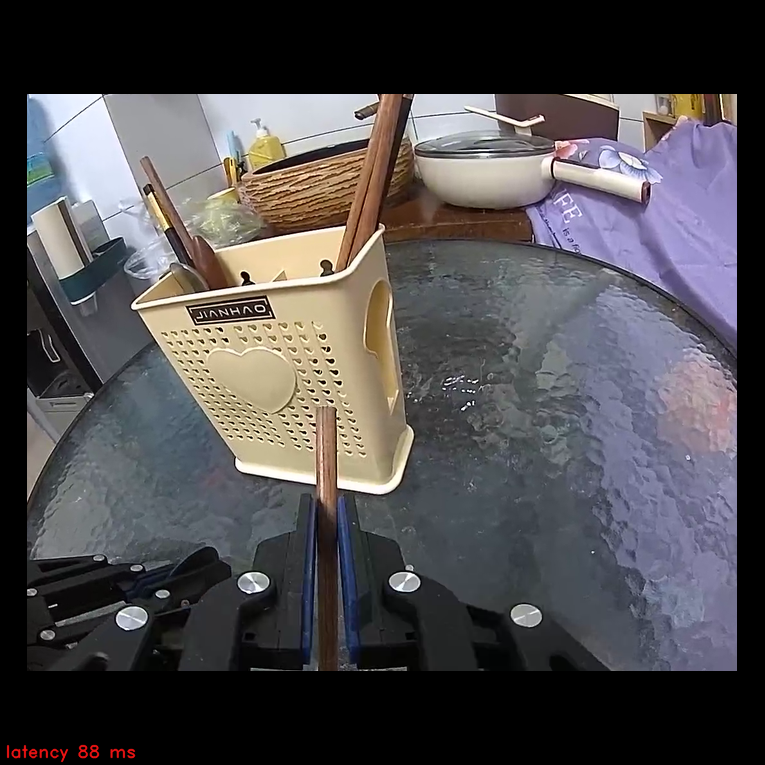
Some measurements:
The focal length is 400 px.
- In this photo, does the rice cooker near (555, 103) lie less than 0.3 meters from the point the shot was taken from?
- no
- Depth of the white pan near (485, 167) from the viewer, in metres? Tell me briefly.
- 0.591 meters or so.
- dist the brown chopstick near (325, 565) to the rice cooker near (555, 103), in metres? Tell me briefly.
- 0.930 meters or so.
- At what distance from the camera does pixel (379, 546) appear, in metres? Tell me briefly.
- That's 0.094 meters.
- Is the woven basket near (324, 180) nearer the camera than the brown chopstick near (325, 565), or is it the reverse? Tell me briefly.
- The brown chopstick is nearer.
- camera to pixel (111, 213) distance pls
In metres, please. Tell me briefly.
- Roughly 0.745 meters from the viewpoint.
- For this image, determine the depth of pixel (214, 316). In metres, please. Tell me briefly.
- The camera is 0.188 meters from pixel (214, 316).
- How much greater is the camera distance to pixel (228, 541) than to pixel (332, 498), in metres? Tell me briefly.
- About 0.126 meters.
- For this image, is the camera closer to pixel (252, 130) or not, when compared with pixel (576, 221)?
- no
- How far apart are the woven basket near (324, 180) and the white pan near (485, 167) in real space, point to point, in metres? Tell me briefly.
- I get 0.292 meters.
